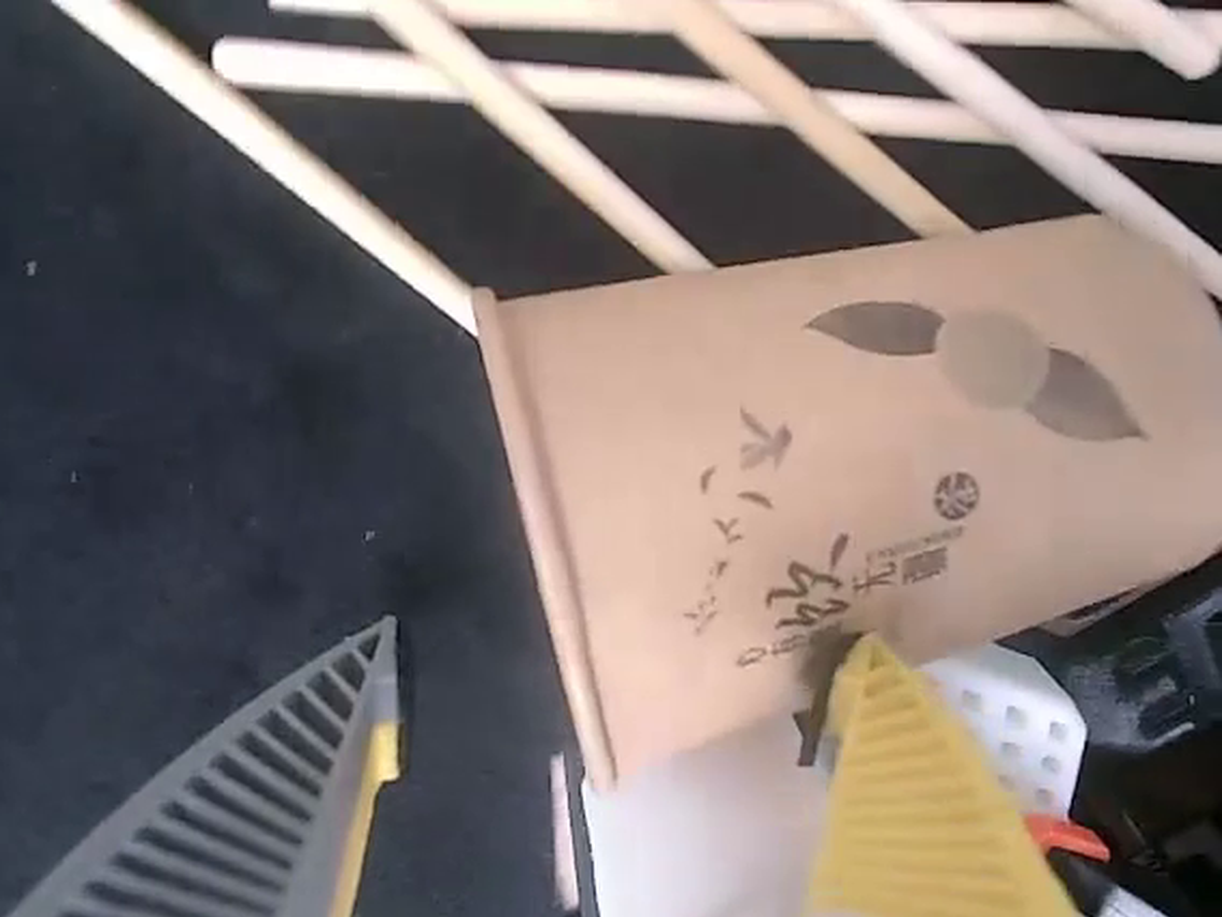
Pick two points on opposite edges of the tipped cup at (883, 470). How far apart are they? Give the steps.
Real size ≈ 6.4 cm
Opposite edges: (830, 254), (930, 657)
Size in pixels = √((930 - 830)² + (657 - 254)²) = 415 px
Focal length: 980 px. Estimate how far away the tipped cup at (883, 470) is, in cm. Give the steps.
Distance = focal length × real size / size in pixels = 980 × 6.4 / 415 = 15.1 cm
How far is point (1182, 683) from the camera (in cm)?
21.7
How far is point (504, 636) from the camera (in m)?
0.20
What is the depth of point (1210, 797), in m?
0.22
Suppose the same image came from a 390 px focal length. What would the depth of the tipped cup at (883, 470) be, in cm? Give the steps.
Distance = focal length × real size / size in pixels = 390 × 6.4 / 415 = 6.0 cm
